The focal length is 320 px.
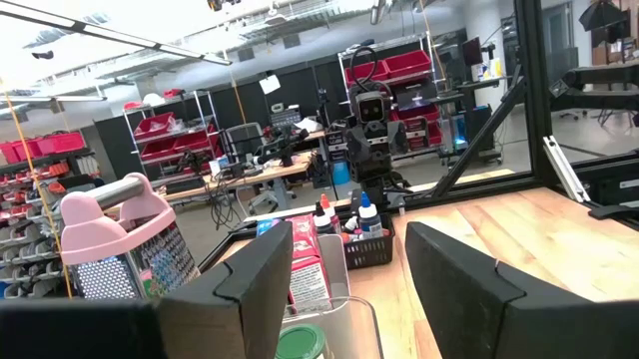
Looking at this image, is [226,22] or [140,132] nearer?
[226,22]

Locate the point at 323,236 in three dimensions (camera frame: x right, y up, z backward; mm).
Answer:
(3, -82, -491)

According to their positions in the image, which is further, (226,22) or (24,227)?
(226,22)

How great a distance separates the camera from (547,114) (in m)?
0.657

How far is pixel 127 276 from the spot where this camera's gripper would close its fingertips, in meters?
0.311

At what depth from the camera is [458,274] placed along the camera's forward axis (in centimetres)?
7.3

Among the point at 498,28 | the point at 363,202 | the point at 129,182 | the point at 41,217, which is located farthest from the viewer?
the point at 498,28

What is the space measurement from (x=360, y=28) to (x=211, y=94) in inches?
91.04

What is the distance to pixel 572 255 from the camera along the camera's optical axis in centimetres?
43.9

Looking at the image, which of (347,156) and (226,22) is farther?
(226,22)

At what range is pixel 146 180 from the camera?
411 millimetres

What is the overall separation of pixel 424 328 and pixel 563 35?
558.8 centimetres

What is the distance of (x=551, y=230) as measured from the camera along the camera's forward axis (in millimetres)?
512

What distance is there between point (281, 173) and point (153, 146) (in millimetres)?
3666

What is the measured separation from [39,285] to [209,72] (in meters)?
3.321

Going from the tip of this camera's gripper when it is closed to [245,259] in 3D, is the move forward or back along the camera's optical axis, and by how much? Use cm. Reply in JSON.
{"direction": "back", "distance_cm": 3.3}

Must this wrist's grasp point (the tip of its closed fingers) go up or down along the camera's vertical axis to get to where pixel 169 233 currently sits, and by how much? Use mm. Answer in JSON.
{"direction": "down", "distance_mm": 44}

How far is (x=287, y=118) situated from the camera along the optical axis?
177.02 inches

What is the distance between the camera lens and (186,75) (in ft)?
15.690

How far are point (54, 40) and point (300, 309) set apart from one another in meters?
5.239

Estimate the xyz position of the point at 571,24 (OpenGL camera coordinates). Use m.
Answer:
(3.406, 2.160, -4.369)

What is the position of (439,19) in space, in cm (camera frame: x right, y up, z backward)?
(155.1, 215.1, -423.1)

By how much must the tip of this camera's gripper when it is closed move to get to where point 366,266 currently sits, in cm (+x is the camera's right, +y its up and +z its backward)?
(6.4, -12.0, -42.4)

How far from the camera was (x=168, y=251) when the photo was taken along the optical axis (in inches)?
15.03

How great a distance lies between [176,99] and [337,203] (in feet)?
15.205

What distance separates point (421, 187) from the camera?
85.5 cm

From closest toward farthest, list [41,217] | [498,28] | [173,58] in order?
[41,217], [498,28], [173,58]
